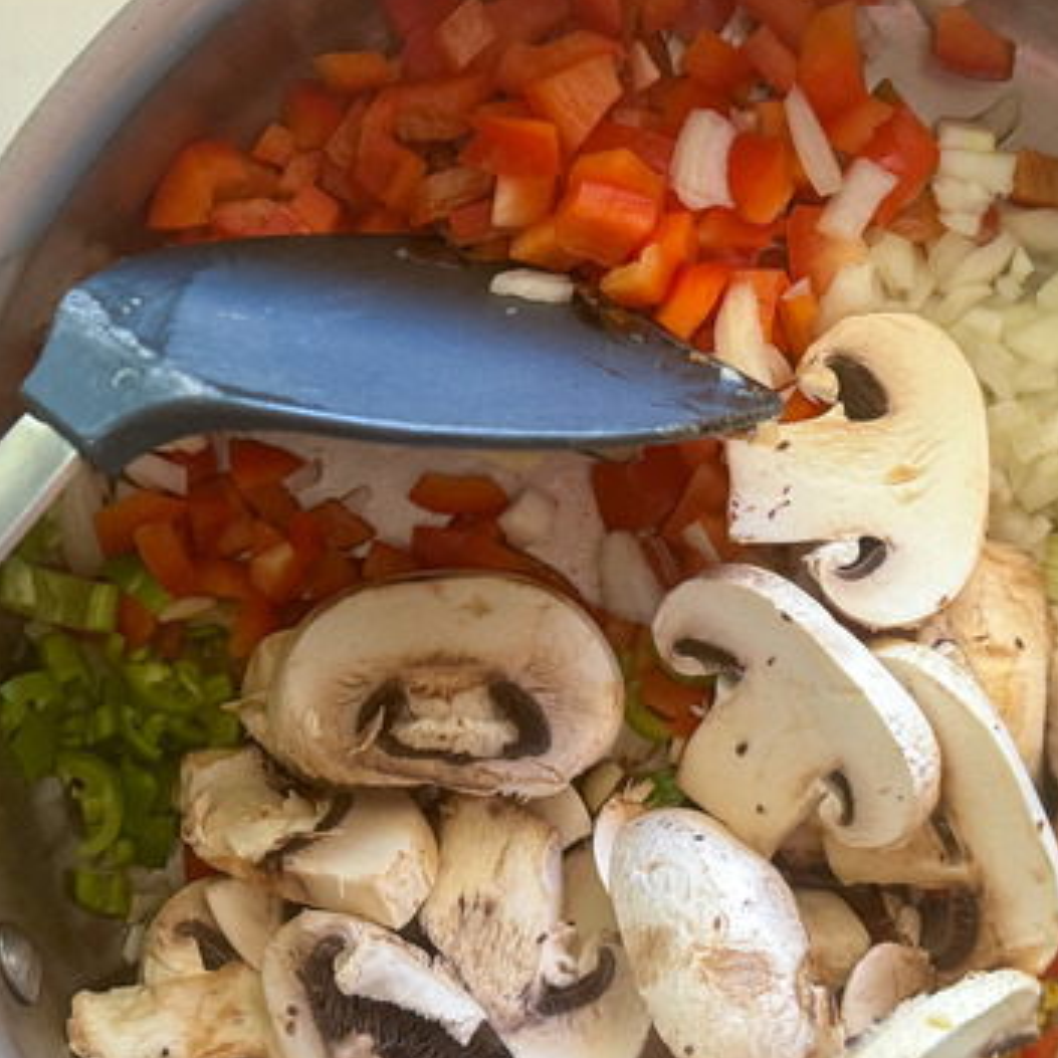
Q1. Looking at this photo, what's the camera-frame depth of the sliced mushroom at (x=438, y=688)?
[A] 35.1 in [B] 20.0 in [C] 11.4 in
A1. C

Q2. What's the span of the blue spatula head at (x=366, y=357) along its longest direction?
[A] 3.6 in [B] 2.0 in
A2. A

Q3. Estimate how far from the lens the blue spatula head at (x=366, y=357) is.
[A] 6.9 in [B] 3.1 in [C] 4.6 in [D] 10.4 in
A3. D

